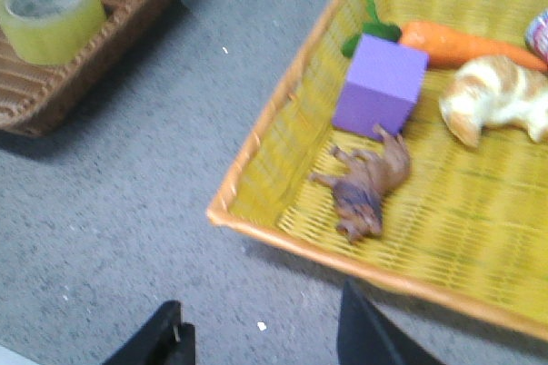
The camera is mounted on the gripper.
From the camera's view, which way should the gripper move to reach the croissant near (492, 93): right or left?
Right.

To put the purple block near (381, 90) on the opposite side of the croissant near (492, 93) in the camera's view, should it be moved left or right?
Right.

